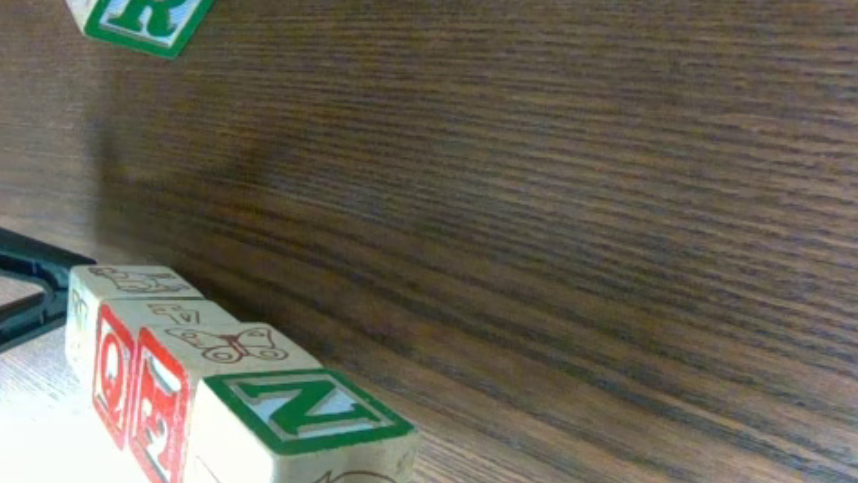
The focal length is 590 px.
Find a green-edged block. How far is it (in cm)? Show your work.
Position in the image: (145, 17)
Edges: (87, 20), (200, 20)
Size in the image = 200 - 87 = 113 px
True size ≈ 3.0 cm
Distance = focal length × true size / size in the image = 590 × 3.0 / 113 = 15.7 cm
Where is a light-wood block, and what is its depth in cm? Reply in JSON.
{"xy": [297, 442], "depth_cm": 8.9}
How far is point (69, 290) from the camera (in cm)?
16.6
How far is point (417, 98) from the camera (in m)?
0.133
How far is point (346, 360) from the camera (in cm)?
15.2
